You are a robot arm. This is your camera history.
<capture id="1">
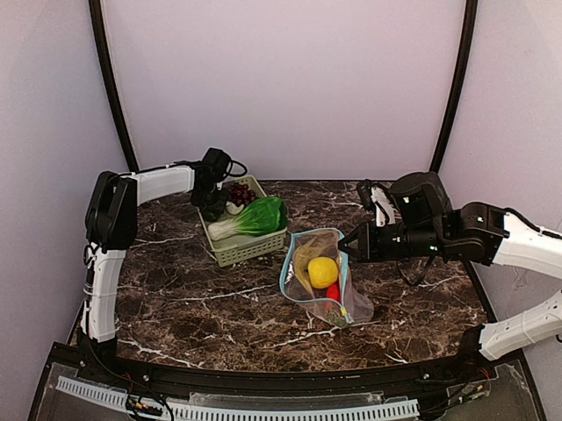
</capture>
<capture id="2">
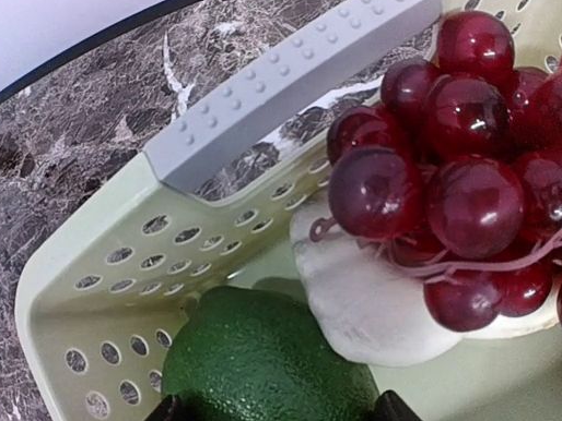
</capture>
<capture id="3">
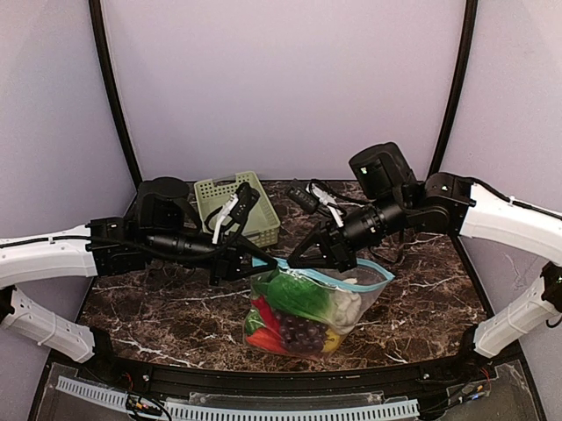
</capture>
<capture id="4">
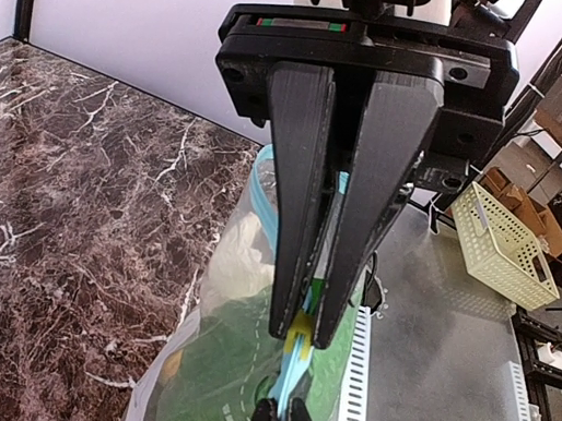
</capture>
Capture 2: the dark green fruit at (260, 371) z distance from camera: 8.8 cm.
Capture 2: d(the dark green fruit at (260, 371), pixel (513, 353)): 10.4 cm.
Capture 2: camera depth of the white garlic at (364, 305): 9.6 cm.
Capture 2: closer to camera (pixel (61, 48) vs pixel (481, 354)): Pixel (481, 354).
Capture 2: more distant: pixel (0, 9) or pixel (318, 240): Pixel (0, 9).
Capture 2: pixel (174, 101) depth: 18.4 cm.
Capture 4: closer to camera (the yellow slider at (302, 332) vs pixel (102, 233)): The yellow slider at (302, 332).
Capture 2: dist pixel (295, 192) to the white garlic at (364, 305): 4.6 cm.
